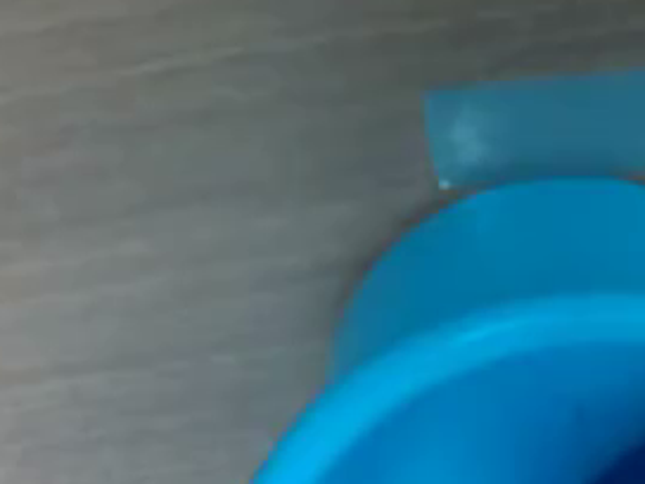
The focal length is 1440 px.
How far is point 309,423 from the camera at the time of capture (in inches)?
6.80

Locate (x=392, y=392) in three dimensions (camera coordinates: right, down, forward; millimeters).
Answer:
(8, 18, 171)

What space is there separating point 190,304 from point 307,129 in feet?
0.126

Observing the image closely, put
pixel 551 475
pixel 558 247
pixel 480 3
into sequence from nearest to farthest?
pixel 558 247 < pixel 480 3 < pixel 551 475

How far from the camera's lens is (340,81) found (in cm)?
24.0

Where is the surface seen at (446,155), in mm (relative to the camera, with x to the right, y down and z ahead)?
(21, -15, 243)

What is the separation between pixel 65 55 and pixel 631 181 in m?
0.097

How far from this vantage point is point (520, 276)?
0.188m

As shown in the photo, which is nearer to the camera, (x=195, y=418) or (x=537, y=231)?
(x=537, y=231)

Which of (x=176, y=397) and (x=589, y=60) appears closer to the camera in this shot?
(x=589, y=60)

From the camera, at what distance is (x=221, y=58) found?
0.240m

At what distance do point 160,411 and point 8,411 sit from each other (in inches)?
1.06

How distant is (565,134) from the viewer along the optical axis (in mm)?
239

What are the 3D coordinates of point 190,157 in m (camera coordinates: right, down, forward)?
(-0.022, -0.014, 0.247)

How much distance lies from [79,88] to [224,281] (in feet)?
0.135

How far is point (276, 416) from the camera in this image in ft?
0.864

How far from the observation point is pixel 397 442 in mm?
250

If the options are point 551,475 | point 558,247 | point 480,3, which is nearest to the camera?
point 558,247

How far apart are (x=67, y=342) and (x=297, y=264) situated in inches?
1.72

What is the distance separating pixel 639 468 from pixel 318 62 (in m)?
0.087

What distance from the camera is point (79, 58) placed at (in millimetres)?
242

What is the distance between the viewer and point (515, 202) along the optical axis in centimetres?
22.9

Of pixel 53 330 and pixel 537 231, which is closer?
pixel 537 231
